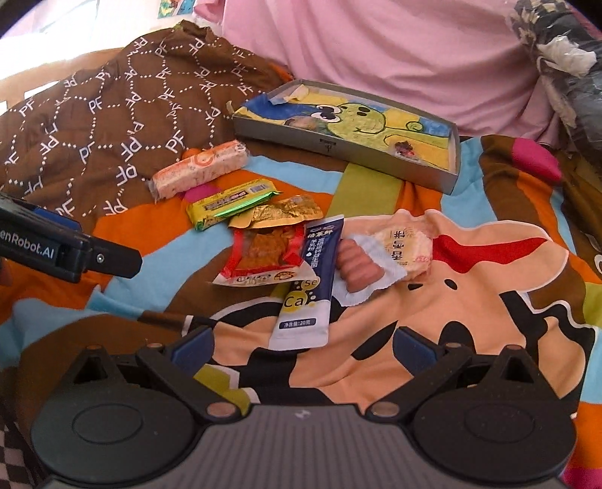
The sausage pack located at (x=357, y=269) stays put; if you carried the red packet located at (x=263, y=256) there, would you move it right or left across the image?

right

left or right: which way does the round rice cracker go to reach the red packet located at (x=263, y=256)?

left

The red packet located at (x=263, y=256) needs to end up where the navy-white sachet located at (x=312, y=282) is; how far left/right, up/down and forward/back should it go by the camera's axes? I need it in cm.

right 4.3; down 2.1; back 2.5

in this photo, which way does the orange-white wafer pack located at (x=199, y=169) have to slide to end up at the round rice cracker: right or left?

right

